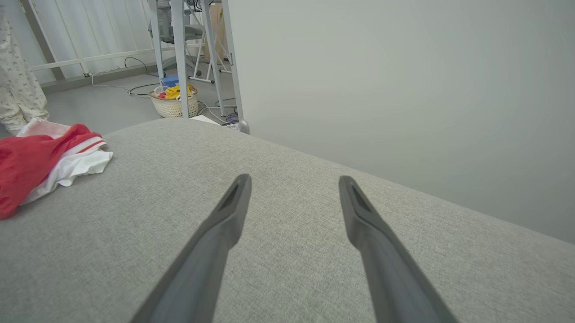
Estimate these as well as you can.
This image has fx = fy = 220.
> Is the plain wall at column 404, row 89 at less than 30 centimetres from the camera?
No
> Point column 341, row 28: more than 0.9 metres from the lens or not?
No
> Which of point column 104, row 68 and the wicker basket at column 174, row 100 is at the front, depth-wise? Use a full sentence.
In the comparison between point column 104, row 68 and the wicker basket at column 174, row 100, the closer to the camera is the wicker basket at column 174, row 100.
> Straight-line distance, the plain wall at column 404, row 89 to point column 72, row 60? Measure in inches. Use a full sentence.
Measured in 3D, the distance from the plain wall at column 404, row 89 to point column 72, row 60 is 122 inches.
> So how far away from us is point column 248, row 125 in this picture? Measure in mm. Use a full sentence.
The distance between the lens and point column 248, row 125 is 769 millimetres.
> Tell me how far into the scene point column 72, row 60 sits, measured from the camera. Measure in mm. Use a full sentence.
Along the camera's viewing axis, point column 72, row 60 is 2150 millimetres out.
